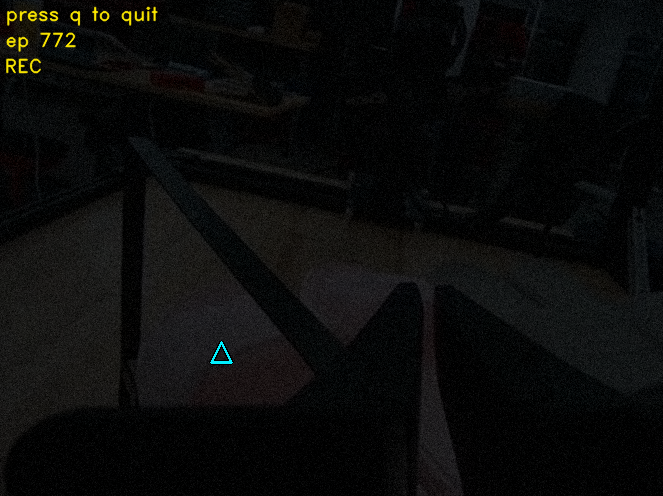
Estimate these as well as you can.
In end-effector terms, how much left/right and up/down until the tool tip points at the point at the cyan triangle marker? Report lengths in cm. left by 8.8 cm / down by 8.3 cm
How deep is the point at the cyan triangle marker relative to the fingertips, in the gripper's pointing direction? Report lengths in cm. 10.6 cm
